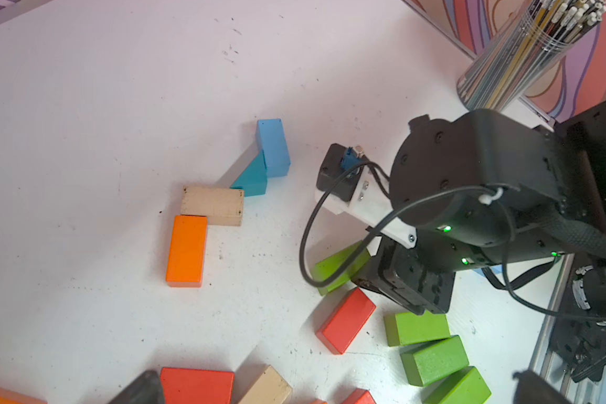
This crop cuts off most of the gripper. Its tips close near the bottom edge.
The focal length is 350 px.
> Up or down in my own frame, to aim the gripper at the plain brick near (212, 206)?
Shift down.
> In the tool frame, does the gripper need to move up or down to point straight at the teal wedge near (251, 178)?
You'd move down.
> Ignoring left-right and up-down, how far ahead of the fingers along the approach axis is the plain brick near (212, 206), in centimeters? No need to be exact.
About 25cm along the axis.
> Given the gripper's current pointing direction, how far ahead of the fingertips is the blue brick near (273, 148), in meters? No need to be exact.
It's 0.31m.
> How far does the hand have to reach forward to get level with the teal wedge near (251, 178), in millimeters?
About 278mm.
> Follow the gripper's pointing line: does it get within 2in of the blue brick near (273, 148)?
nope
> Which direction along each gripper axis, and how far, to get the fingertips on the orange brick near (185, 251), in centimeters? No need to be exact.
It's 14cm left, 11cm down and 21cm forward.
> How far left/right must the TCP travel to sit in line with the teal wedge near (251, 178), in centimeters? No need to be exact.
It's 9cm left.
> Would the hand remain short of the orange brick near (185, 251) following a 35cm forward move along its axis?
nope
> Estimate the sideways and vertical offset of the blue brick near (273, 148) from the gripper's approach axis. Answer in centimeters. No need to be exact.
Go 7cm left and 5cm down.
